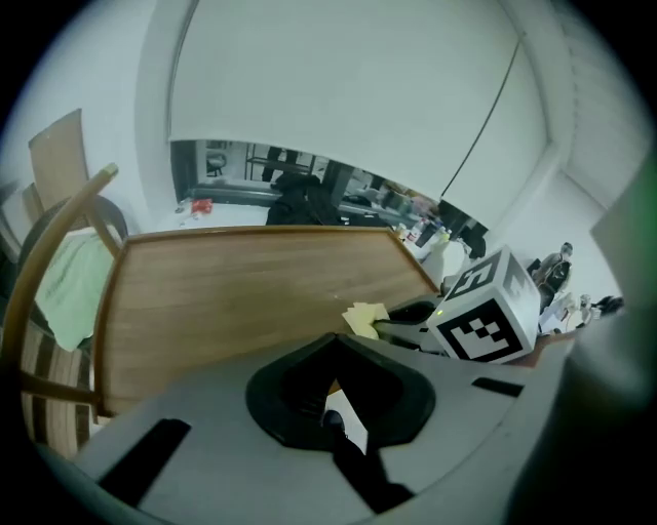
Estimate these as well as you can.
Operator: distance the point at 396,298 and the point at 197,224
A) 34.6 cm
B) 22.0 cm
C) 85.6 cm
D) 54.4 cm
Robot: C
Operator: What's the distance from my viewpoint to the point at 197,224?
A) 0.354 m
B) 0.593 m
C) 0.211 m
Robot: B
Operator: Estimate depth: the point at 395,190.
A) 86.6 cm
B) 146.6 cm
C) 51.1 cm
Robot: B
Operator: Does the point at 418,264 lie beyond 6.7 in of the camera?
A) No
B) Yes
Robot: B
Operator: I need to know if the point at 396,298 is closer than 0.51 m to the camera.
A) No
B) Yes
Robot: B
